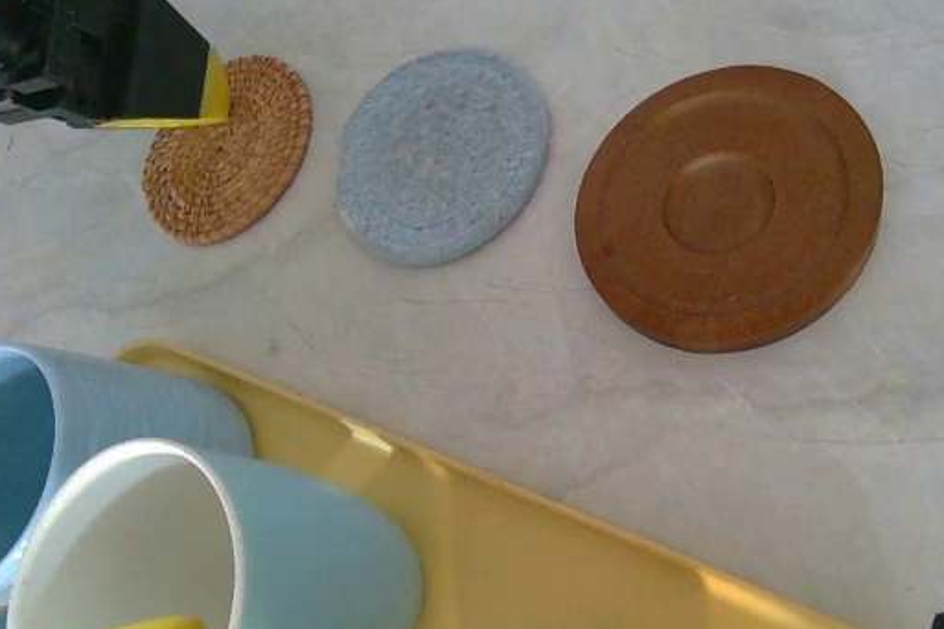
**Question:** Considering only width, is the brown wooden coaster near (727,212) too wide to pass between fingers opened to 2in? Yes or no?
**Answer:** Yes

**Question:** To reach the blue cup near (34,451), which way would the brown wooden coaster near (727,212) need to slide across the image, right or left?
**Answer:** Left

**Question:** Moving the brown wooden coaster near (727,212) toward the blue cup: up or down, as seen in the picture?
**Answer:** Down

